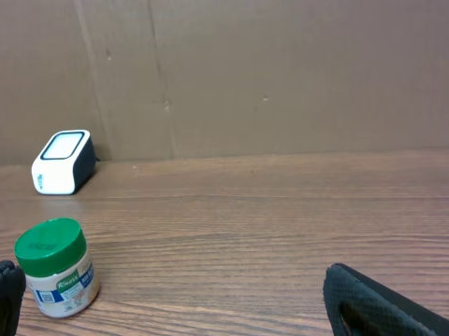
The side-to-side move that centers the gripper on the green-lidded jar located at (50,247) is 12.6 cm left.
In the pointing direction, the distance still to close between the jaws and the green-lidded jar located at (50,247) is 15.9 cm.
